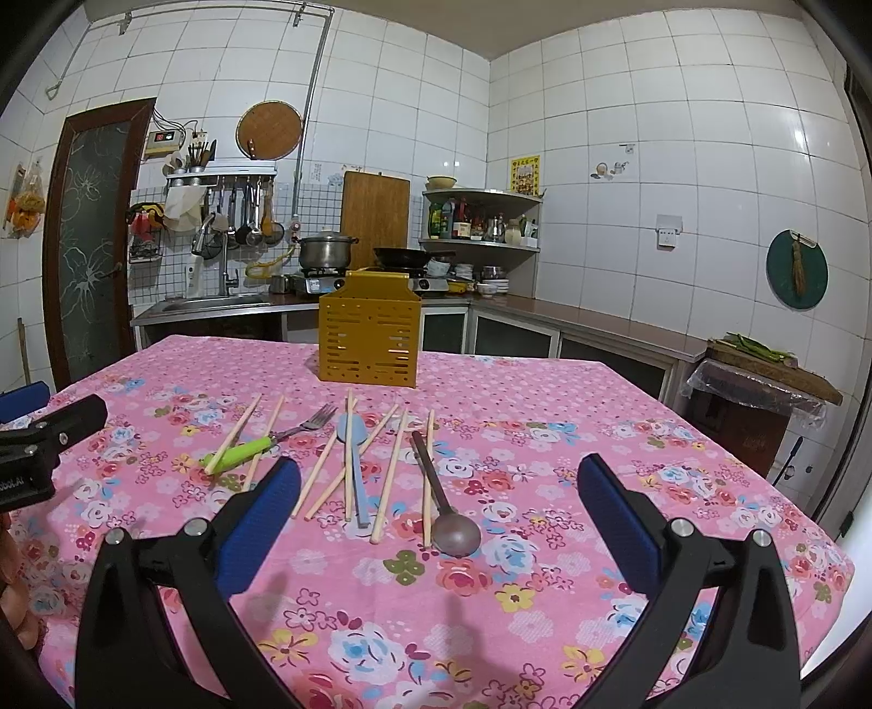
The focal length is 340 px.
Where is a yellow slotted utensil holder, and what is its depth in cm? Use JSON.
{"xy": [370, 321], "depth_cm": 48.0}
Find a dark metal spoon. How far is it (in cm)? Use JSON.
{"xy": [455, 533], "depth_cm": 22.3}
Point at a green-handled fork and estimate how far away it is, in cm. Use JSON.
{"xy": [243, 451], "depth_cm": 27.1}
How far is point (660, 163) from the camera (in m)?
1.205
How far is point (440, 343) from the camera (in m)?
1.638
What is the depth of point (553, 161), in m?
1.733
